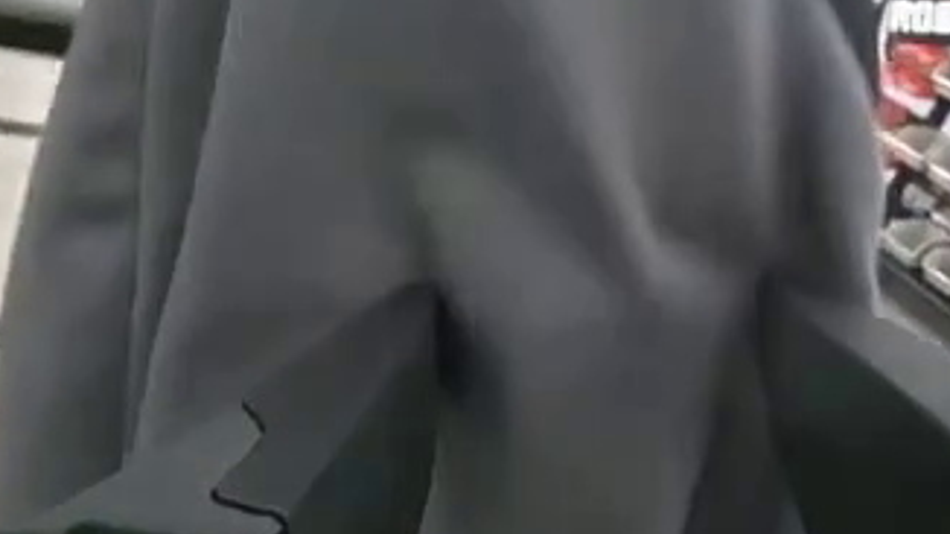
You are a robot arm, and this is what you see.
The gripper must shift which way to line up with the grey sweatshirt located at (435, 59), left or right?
left
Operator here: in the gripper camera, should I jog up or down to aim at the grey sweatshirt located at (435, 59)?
up
